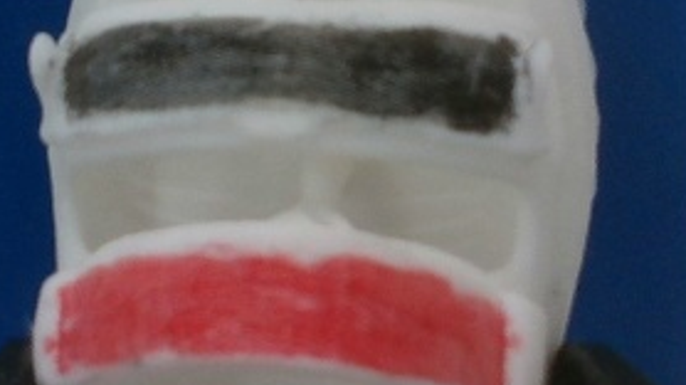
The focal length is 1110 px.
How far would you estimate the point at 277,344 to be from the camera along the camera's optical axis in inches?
3.51

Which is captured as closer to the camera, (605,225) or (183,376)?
(183,376)

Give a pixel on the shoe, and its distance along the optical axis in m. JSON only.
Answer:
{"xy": [297, 176], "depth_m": 0.092}

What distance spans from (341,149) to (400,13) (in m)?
0.012

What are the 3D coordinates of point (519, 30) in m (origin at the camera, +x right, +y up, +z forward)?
(0.015, 0.014, 0.097)

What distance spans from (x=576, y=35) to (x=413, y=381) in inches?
2.16

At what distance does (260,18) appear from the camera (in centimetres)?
9.1

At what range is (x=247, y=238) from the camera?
0.091 meters

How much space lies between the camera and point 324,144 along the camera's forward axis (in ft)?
0.300

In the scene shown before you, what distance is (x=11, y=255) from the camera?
140 millimetres

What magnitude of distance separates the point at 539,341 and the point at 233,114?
3.5cm

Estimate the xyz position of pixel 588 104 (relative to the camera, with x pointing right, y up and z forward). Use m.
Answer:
(0.029, 0.010, 0.135)

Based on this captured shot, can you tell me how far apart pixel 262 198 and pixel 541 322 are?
2.9cm

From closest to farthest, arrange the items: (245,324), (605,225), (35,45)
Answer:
(245,324) → (35,45) → (605,225)

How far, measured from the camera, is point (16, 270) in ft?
0.460

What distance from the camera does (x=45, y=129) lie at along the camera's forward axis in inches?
3.94

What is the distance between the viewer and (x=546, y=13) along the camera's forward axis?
11.9 cm

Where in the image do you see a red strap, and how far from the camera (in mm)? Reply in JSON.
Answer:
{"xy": [287, 317], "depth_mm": 89}

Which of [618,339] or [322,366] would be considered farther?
[618,339]
